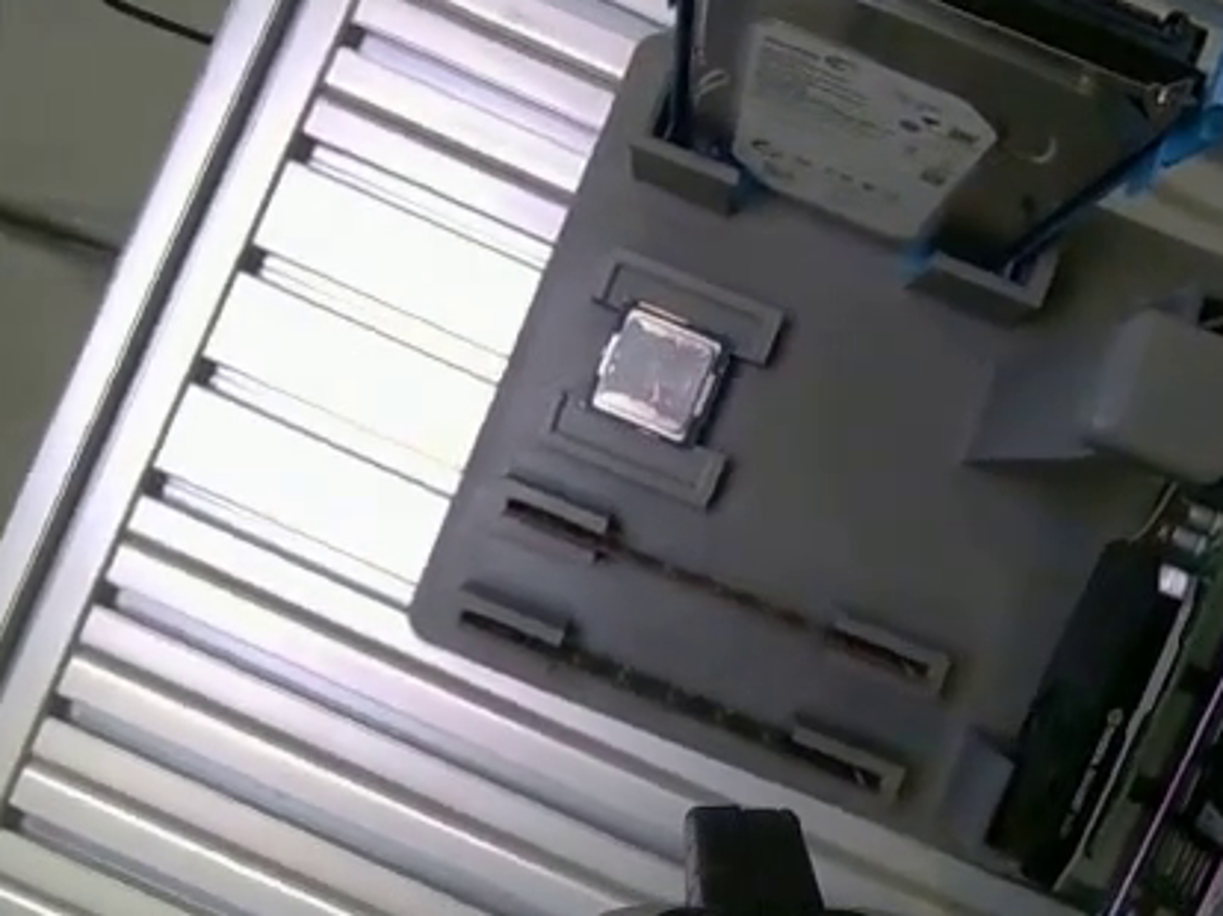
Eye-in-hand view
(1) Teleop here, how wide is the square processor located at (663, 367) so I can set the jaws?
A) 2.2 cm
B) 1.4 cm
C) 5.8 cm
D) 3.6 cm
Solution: D
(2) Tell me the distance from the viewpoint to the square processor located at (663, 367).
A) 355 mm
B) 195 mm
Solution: A
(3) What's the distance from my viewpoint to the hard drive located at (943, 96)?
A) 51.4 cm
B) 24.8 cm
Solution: B
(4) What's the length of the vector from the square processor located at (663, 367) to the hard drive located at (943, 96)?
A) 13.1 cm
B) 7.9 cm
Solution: A
